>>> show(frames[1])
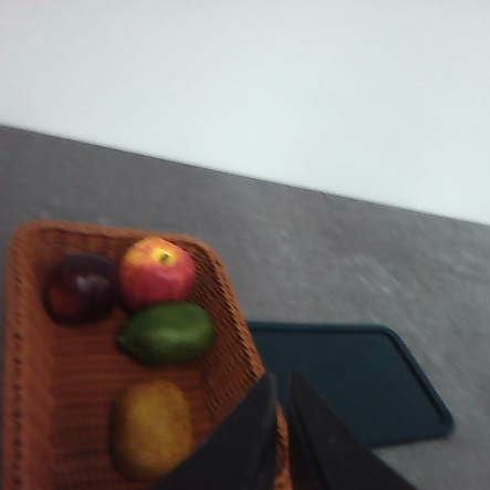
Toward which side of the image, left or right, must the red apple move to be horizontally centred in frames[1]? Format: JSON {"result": "right"}
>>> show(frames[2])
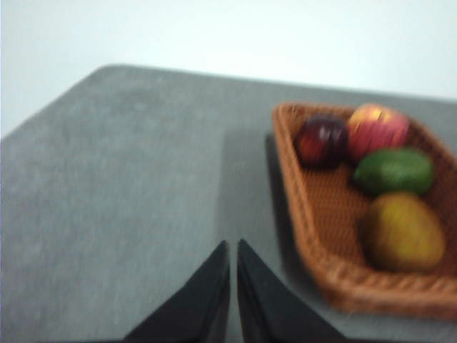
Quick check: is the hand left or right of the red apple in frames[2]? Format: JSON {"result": "left"}
